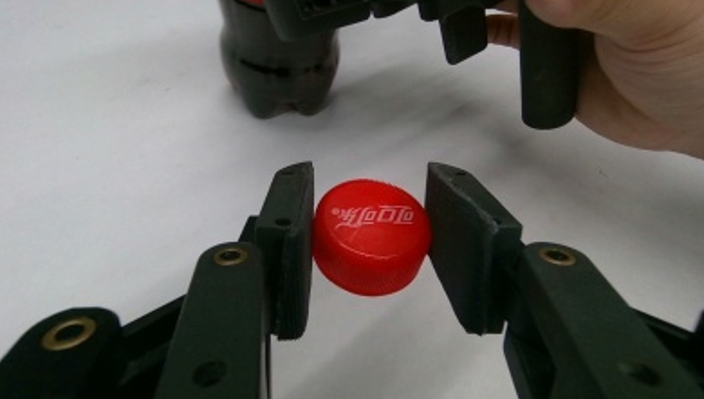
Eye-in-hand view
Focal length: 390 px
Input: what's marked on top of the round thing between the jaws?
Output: It has white stylised Chinese characters, which look upside down from this view.
Input: Find the depth of the red bottle cap at pixel (372, 237). Report lengths in cm.
Output: 9.5 centimetres
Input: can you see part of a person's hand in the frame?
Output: Yes, at the top right.
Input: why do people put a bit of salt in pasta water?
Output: It seasons the pasta as it cooks.
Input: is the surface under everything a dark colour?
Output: No, it's white.
Input: How far apart are point (11, 145) and the red bottle cap at pixel (372, 237) in real space, point to point in cm?
Output: 18.7 centimetres
